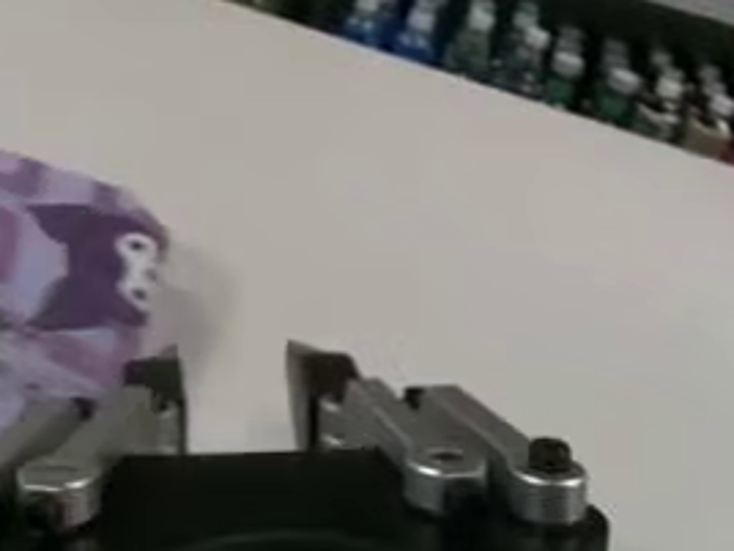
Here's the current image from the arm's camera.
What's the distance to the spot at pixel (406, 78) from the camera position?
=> 51.3 cm
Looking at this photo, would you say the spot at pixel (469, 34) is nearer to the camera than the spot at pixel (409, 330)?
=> no
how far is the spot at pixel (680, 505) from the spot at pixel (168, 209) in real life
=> 20.5 cm
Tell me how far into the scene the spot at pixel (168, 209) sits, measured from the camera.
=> 34.7 cm
